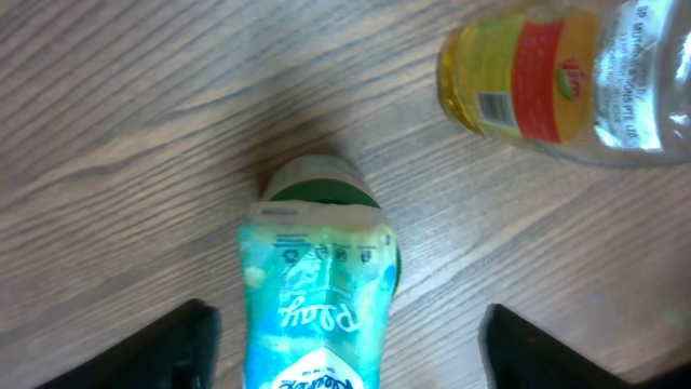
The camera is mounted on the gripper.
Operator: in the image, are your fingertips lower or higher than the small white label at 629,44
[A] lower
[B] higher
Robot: A
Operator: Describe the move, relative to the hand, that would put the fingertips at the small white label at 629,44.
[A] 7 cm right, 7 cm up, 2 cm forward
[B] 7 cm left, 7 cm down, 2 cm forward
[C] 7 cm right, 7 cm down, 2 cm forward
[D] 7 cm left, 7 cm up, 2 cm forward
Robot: A
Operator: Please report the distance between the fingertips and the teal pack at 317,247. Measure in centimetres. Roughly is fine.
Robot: 3 cm.
